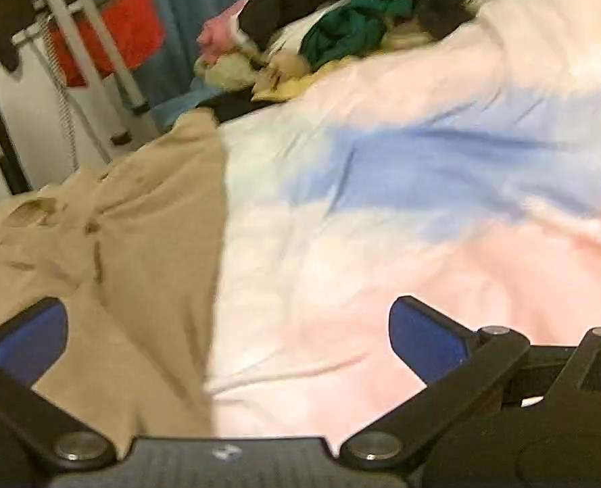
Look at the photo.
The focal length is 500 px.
how far away is the surface at [324, 420] from the camera in this shot
=> Around 27.3 centimeters
In this picture, how far from the camera is the surface at [47, 132]?
=> Around 162.4 centimeters
Estimate the distance that separates the pastel duvet @ [492, 236] and the surface at [521, 53].
=> Around 28.5 centimeters
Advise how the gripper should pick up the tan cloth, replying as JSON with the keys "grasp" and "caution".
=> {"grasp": "pinch a raised fold of the fabric between the fingers and lift slowly", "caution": "avoid catching the bedding underneath along with it"}
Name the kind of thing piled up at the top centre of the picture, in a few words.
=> a heap of crumpled fabric items
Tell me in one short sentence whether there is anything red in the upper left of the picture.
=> Yes, there is a red item in the upper left.
